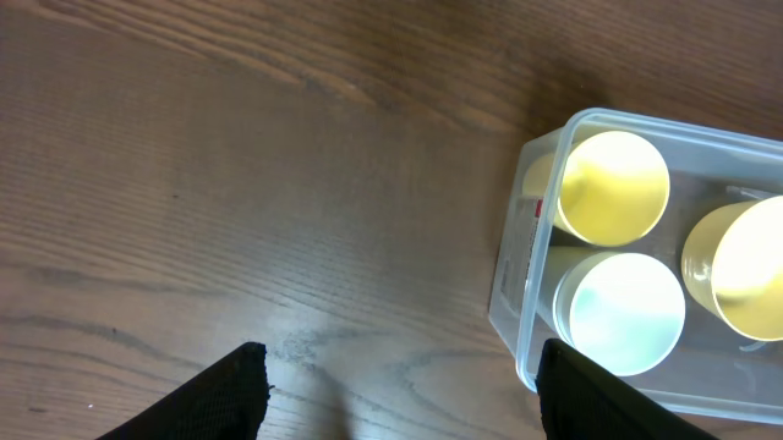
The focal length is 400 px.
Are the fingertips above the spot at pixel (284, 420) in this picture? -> Yep
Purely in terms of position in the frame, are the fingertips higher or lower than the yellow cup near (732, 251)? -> Lower
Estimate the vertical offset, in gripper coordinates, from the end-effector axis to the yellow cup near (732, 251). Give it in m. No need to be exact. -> 0.09 metres down
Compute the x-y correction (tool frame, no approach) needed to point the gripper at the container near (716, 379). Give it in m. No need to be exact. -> 0.31 metres to the right; 0.23 metres down
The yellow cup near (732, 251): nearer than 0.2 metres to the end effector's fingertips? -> Nope
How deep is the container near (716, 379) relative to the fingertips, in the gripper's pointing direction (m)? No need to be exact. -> 0.20 metres
